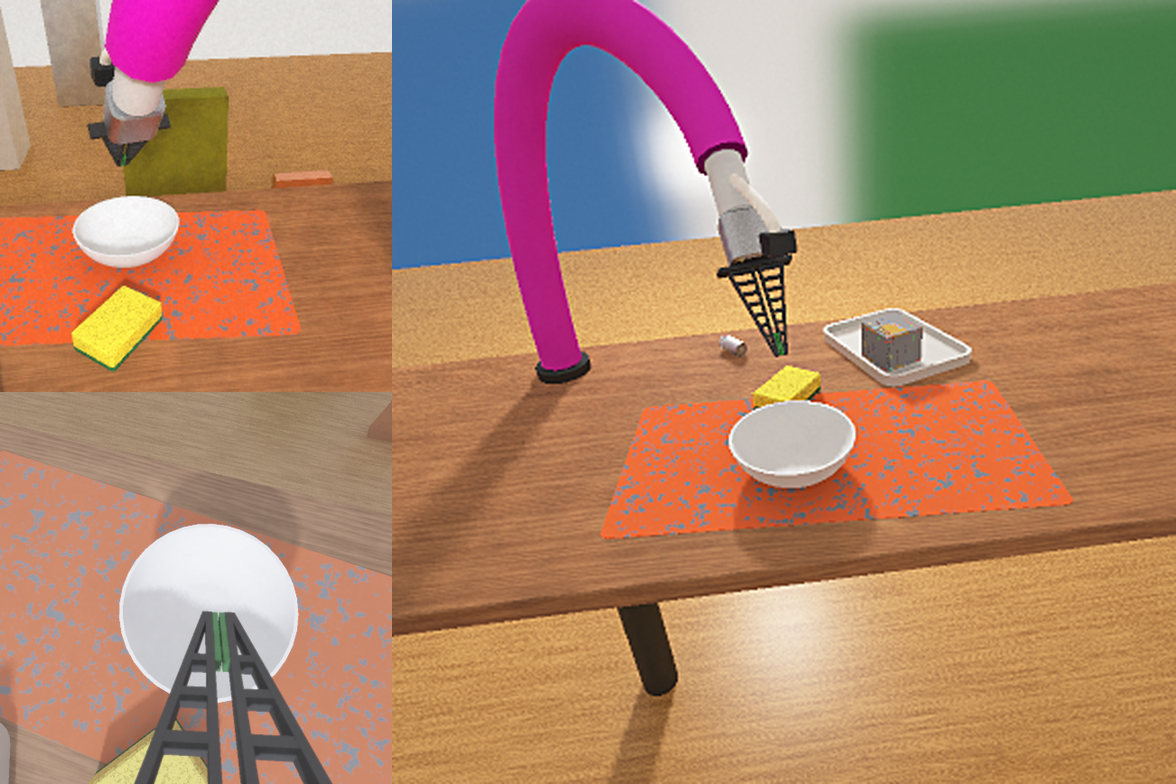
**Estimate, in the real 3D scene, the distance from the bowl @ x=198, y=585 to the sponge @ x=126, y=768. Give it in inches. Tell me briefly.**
Somewhere around 7.0 inches.

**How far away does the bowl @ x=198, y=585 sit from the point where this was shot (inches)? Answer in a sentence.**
The camera is 10.5 inches from the bowl @ x=198, y=585.

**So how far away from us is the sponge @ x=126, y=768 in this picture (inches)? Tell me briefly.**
8.5 inches from the camera.

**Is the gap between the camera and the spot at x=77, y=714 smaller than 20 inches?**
yes

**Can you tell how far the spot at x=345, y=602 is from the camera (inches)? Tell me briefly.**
Approximately 10.5 inches.

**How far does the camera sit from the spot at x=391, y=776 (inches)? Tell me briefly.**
Estimated at 9.5 inches.

